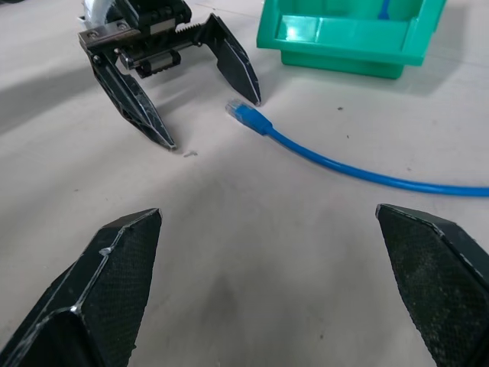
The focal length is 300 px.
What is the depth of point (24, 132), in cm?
22.4
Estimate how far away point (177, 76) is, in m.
0.254
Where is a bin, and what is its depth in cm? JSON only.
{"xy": [344, 45], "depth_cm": 21.1}
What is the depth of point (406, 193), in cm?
14.4
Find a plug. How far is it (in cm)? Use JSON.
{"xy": [244, 115], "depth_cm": 19.6}
